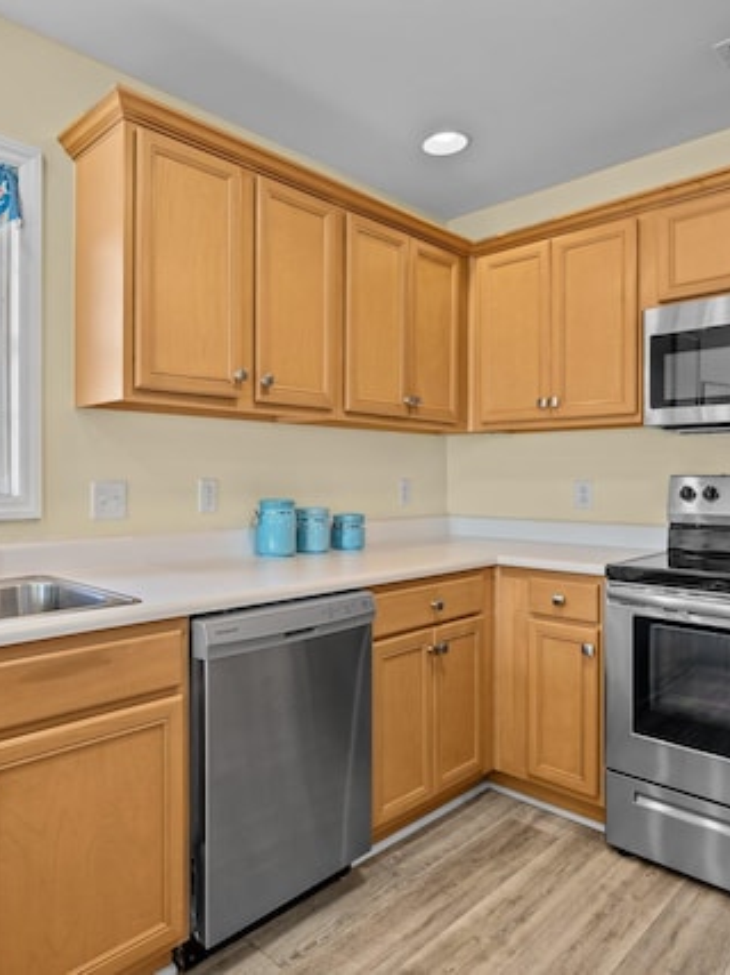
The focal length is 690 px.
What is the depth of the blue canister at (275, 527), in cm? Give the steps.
Edges: (275, 497), (275, 558)
Real span ~ 22.5 cm
Span in pixels = 558 - 497 = 61 px
Distance = focal length * real span / span in pixels = 690 * 22.5 / 61 = 254.5 cm
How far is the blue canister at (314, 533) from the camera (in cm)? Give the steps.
Edges: (314, 506), (314, 554)
Real span ~ 18.5 cm
Span in pixels = 554 - 506 = 48 px
Distance = focal length * real span / span in pixels = 690 * 18.5 / 48 = 265.9 cm
